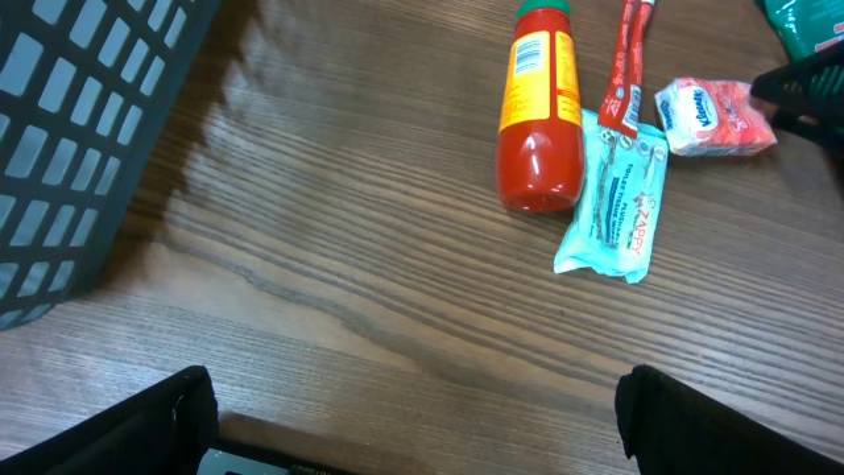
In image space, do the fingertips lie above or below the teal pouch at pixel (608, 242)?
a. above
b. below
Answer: b
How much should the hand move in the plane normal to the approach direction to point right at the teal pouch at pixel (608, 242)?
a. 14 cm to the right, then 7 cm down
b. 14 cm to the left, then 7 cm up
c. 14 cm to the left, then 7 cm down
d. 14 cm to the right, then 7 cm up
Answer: a
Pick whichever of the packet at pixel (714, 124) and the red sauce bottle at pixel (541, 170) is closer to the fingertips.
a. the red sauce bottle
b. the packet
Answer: a
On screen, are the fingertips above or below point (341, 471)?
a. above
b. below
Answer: a
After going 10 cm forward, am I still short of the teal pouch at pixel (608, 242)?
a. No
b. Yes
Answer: b
